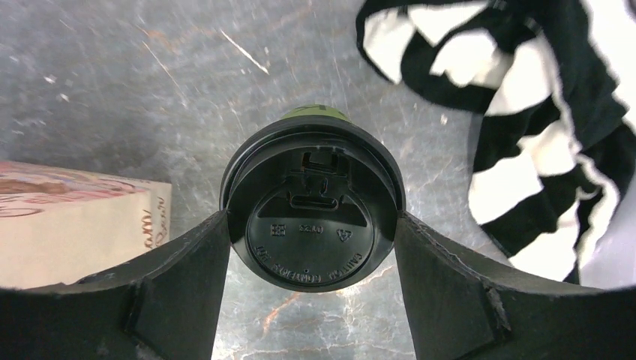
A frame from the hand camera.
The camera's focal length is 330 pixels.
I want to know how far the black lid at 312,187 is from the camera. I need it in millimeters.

approximately 139 mm

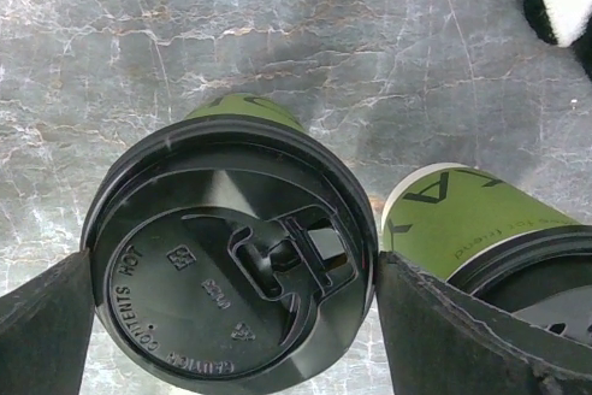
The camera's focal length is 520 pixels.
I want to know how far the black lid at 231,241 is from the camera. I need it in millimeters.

approximately 138 mm

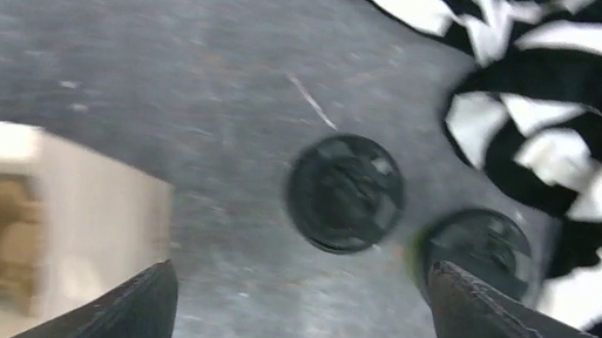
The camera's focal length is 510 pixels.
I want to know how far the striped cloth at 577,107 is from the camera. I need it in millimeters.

approximately 431 mm

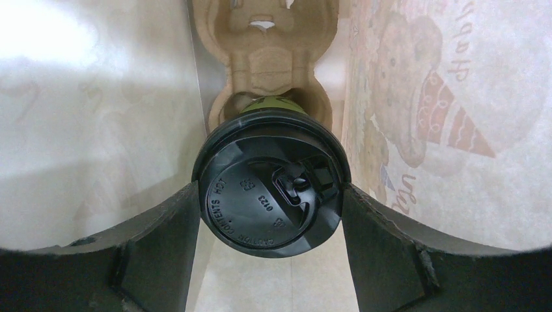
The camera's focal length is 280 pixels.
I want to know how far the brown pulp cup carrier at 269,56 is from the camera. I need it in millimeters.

approximately 202 mm

